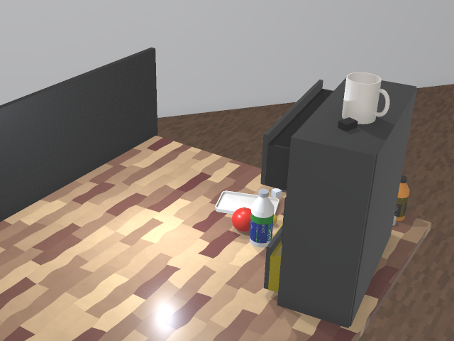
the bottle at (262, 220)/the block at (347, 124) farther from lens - The bottle.
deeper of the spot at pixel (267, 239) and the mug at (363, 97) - The spot at pixel (267, 239).
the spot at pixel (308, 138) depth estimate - 1.4 metres.
